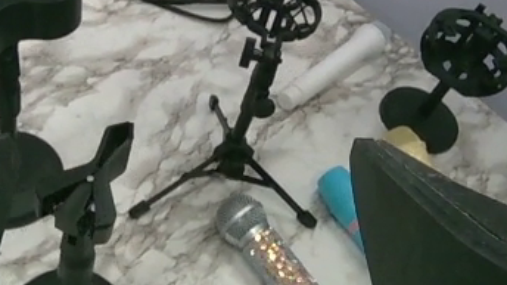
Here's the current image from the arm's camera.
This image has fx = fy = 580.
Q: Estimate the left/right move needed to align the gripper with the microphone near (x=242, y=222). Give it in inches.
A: 1.4 inches to the right
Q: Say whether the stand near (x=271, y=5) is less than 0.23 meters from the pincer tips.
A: no
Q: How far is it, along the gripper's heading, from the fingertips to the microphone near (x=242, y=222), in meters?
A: 0.175 meters
